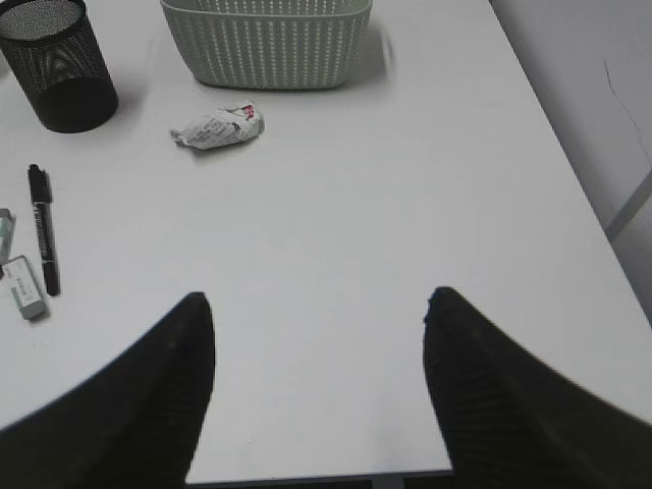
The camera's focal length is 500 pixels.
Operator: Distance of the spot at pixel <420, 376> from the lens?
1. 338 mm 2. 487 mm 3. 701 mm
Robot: 1.
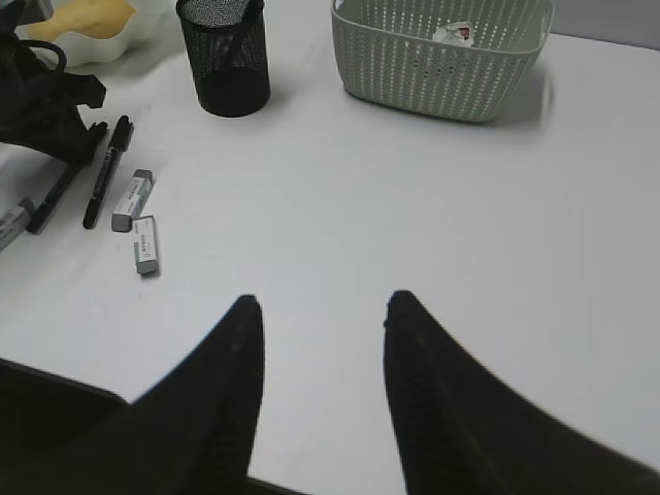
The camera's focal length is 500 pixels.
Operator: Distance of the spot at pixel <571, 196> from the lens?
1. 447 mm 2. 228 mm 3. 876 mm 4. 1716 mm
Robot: 1.
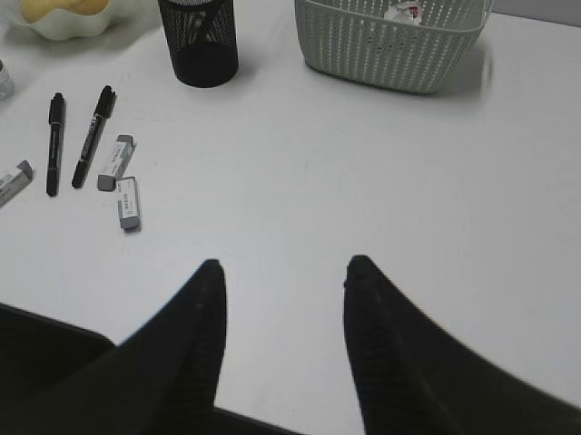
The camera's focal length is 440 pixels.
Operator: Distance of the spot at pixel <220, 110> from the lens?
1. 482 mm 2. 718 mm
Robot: 1.
